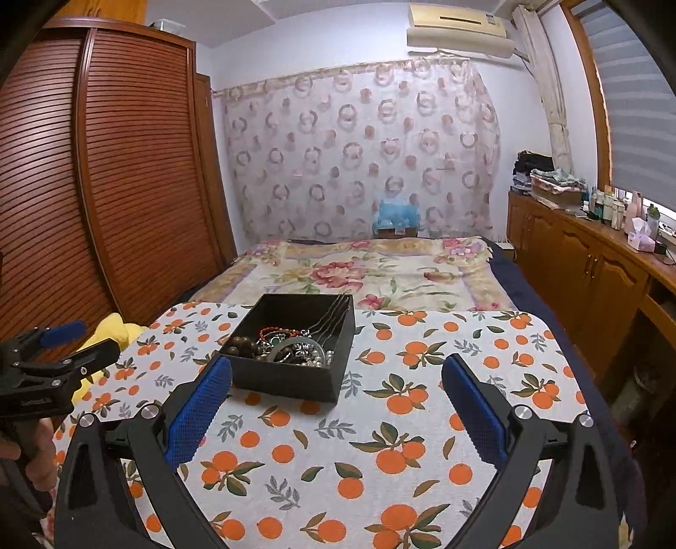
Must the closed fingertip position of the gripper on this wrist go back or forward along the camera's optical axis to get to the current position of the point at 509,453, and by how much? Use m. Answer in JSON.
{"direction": "back", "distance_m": 0.082}

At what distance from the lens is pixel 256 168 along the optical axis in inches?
81.22

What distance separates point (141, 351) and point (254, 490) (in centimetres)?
32.9

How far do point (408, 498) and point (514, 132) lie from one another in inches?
94.67

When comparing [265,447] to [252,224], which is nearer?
[265,447]

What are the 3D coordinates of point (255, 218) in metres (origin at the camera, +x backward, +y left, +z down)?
(-2.287, 0.755, -0.623)

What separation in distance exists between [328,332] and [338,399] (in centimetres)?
10.7

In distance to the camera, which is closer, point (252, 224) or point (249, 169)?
point (249, 169)

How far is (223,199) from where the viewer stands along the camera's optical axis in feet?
6.925

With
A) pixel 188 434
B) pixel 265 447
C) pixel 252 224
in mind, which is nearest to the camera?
pixel 188 434

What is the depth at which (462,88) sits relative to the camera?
1.435 meters

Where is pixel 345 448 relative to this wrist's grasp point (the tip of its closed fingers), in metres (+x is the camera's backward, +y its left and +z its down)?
(-0.075, -0.007, 0.112)

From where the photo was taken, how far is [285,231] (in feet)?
7.535

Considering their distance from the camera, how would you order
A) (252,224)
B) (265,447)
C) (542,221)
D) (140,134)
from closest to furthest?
(265,447) < (140,134) < (542,221) < (252,224)

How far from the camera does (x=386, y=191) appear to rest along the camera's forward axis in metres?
2.005

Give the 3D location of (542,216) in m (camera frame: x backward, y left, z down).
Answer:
(-1.292, -1.373, -0.456)

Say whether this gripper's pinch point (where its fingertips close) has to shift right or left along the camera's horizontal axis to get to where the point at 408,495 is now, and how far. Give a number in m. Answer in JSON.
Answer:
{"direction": "right", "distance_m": 0.057}

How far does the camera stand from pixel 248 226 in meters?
2.334

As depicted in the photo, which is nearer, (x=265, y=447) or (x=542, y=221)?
(x=265, y=447)

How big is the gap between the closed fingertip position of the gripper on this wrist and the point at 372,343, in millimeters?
209

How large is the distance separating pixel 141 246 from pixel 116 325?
0.441 meters

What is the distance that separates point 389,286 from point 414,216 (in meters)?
1.151

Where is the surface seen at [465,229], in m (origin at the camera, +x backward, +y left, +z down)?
(-1.943, -1.069, -0.458)

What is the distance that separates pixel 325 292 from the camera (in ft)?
3.448

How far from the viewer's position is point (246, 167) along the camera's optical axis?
2.070 m

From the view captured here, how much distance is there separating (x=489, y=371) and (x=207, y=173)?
1503 mm

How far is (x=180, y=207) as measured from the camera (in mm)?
1061
